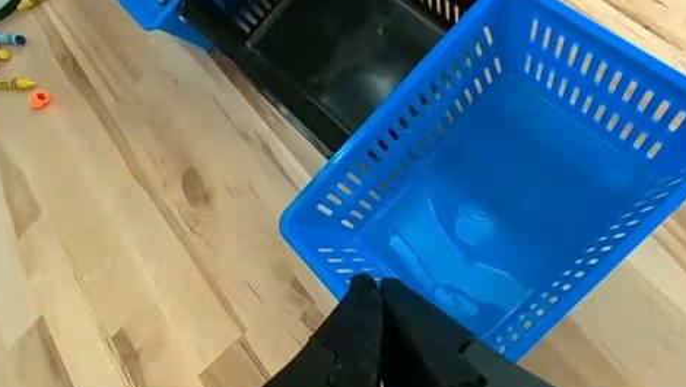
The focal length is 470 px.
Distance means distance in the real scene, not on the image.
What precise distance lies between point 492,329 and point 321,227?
9.7 cm

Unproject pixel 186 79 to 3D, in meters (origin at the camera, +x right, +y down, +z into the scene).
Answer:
(-0.113, -0.082, 0.343)

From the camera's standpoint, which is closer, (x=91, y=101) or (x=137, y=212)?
(x=137, y=212)

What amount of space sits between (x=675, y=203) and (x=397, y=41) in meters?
0.17

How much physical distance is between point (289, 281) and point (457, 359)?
0.22 metres

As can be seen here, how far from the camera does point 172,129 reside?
336 millimetres

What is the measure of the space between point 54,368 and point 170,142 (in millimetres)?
180

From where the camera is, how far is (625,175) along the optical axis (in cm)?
22.2

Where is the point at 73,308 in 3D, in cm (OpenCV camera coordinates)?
(-19.3, 8.3, 33.1)

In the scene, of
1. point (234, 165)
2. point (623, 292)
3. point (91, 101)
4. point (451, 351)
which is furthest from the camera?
point (91, 101)

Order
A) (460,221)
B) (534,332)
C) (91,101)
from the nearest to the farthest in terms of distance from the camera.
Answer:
(534,332)
(460,221)
(91,101)

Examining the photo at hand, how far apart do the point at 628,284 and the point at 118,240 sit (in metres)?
0.31

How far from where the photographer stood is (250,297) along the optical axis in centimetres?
28.2

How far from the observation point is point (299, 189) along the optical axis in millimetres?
288

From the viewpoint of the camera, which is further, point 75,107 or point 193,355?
point 75,107

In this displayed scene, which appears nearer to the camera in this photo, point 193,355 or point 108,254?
point 193,355

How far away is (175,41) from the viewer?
35.7 centimetres

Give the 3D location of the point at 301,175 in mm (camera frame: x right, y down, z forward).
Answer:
(-25, -10, 289)

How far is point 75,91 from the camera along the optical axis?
385mm

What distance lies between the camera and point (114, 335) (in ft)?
1.02

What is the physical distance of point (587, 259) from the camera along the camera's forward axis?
0.655 feet

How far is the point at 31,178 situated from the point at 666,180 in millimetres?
431

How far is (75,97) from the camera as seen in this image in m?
0.38
